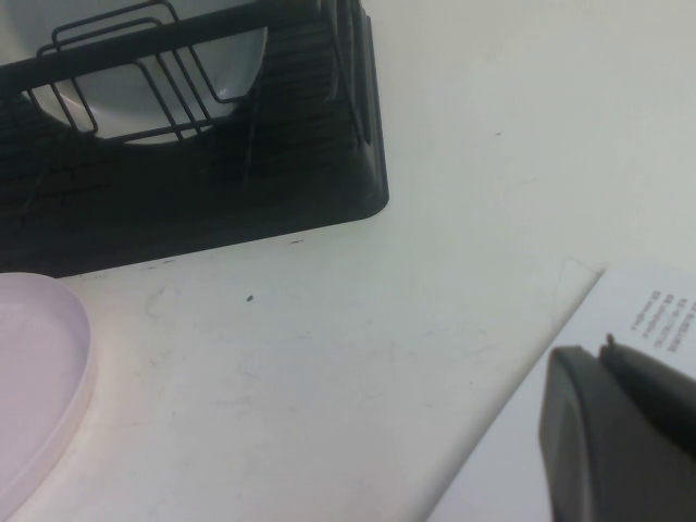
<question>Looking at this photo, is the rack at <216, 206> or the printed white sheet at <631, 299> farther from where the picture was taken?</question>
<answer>rack</answer>
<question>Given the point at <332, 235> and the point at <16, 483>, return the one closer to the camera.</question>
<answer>point at <16, 483></answer>
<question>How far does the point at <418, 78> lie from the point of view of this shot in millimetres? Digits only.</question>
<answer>488</answer>
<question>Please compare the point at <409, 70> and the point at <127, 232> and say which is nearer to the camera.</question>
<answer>point at <127, 232></answer>
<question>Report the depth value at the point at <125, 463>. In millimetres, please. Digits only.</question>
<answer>296</answer>
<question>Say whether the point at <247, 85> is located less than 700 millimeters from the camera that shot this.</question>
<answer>yes</answer>
